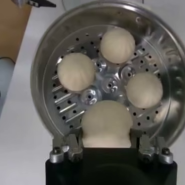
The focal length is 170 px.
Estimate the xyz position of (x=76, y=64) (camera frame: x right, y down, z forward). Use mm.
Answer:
(-30, -53, 313)

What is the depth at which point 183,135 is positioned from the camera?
502 mm

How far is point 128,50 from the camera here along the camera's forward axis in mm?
339

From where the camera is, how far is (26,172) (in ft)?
1.456

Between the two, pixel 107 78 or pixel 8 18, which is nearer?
pixel 107 78

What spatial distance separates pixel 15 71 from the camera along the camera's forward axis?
1.622ft

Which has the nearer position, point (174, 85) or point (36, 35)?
point (174, 85)

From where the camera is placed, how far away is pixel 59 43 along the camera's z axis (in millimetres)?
355

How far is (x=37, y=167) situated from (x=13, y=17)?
1.225 m

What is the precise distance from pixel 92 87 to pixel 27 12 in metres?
1.228

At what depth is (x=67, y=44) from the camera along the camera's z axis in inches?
14.46

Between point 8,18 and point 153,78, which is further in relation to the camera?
point 8,18

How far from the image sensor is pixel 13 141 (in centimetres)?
45.6

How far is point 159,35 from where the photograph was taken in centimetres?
32.8

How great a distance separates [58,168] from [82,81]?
201 mm

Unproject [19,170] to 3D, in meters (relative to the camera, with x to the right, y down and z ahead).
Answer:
(-0.196, 0.208, 0.443)

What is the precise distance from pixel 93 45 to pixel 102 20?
2.23 inches
